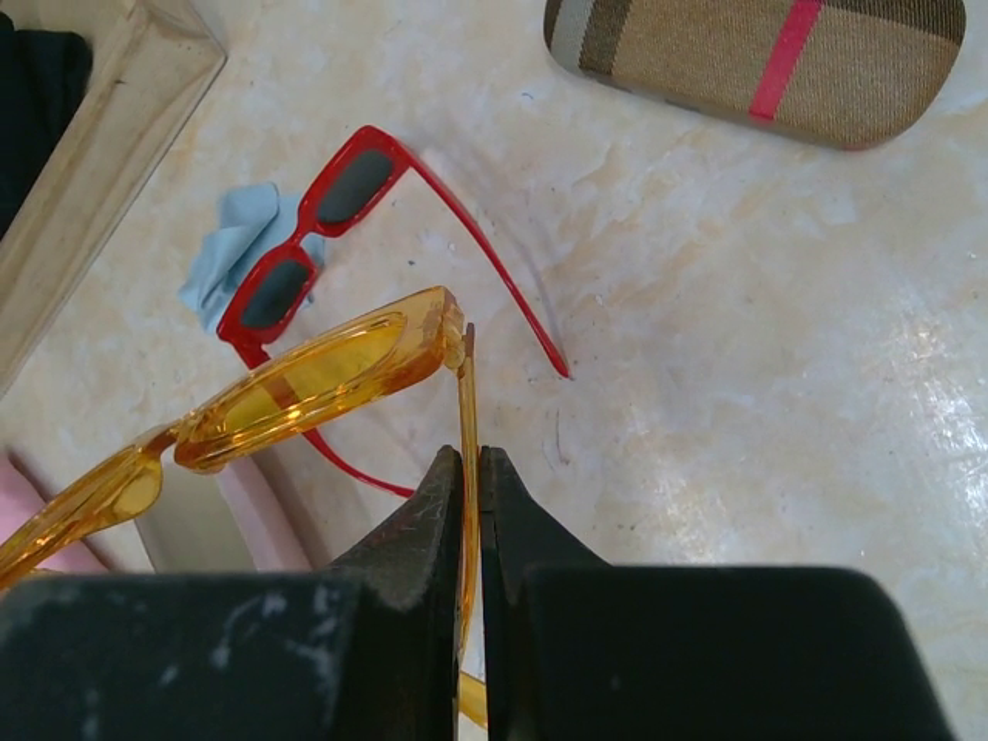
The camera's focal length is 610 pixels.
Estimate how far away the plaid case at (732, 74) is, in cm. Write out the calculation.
Real span: about 13.1 cm
Edge pixels: (585, 74), (947, 74)
Span in pixels = 947 - 585 = 362 px
Depth = focal length * real span / span in pixels = 610 * 13.1 / 362 = 22.1 cm
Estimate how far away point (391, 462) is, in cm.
33.8
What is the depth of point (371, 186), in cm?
32.3
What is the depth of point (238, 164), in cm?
37.9
